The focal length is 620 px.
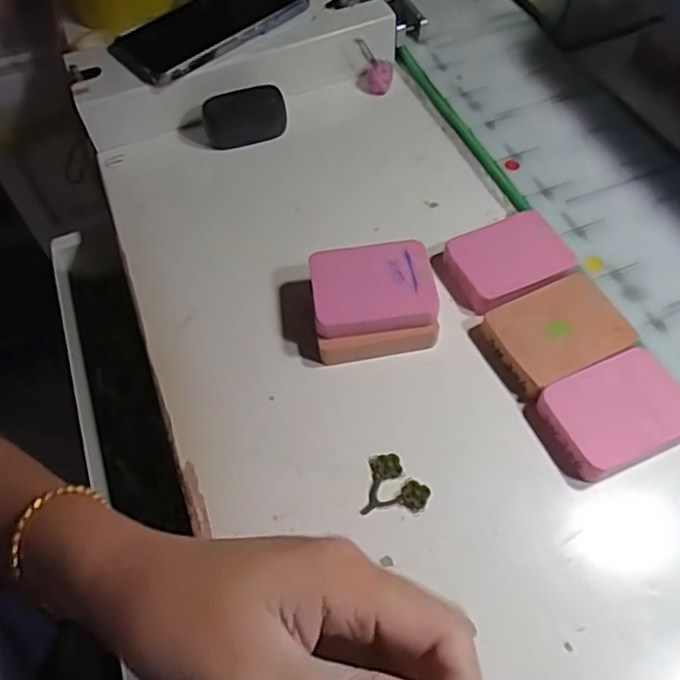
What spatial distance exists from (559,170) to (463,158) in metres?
0.07

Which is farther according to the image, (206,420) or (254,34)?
(254,34)

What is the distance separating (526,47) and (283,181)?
0.24 meters

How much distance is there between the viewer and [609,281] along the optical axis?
37.4cm

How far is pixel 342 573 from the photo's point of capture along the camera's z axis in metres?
0.20

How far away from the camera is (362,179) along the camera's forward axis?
44.5 cm

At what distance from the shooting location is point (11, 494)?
0.27 m

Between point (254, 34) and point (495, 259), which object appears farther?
point (254, 34)

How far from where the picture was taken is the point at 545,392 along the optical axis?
1.093 feet

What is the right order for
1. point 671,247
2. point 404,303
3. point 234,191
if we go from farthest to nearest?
point 234,191 → point 671,247 → point 404,303

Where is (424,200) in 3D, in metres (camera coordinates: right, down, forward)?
(0.059, -0.098, 0.427)

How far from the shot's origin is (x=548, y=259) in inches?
14.70

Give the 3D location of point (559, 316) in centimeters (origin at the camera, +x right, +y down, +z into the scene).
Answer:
(12.5, -1.4, 35.7)

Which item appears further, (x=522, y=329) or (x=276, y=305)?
(x=276, y=305)

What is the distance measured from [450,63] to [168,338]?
31.3cm

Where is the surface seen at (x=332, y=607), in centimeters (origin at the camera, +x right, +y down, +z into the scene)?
(-0.3, 8.1, 19.4)

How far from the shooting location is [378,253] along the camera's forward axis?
1.192ft

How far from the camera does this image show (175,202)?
441mm

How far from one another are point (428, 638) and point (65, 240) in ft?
1.37

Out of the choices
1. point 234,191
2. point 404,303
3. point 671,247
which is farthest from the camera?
point 234,191

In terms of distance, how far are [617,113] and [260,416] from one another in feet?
1.16

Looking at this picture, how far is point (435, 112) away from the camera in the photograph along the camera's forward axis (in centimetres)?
47.2

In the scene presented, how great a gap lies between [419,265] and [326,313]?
0.208ft
